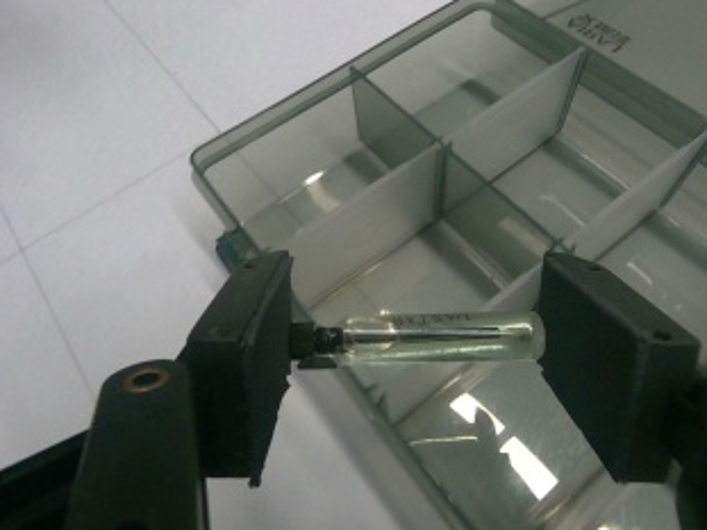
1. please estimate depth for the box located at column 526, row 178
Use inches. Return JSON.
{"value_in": 7.4}
